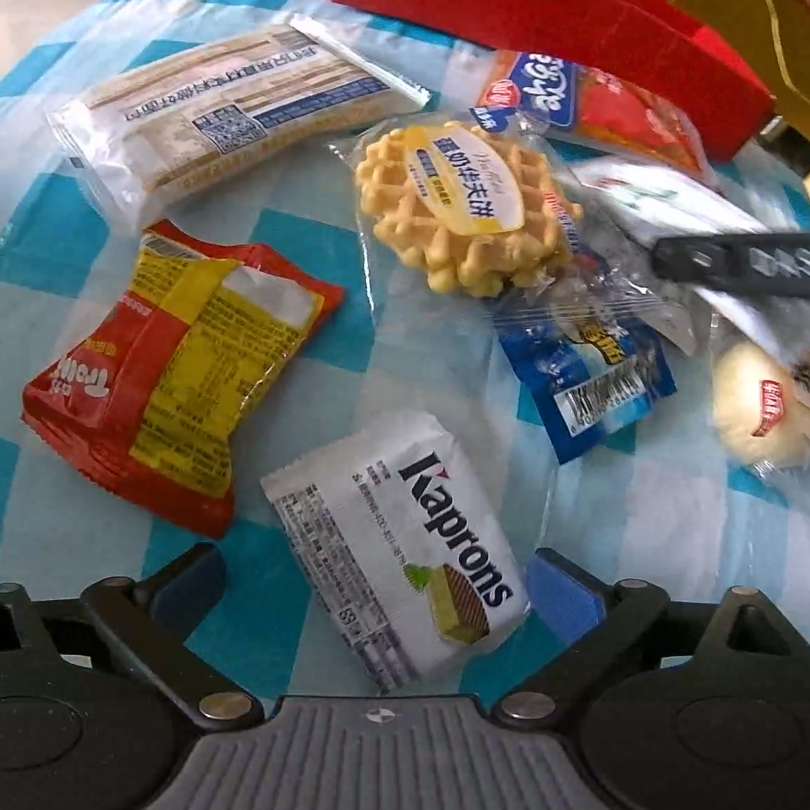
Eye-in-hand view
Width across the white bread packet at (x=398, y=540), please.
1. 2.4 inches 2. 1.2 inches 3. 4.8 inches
1.
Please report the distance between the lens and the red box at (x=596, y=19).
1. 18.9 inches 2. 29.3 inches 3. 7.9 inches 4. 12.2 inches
3.
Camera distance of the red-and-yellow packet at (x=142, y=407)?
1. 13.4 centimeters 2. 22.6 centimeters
1.
